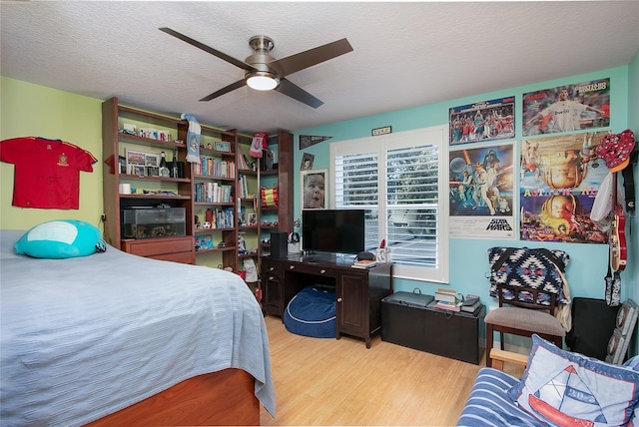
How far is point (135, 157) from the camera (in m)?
3.350
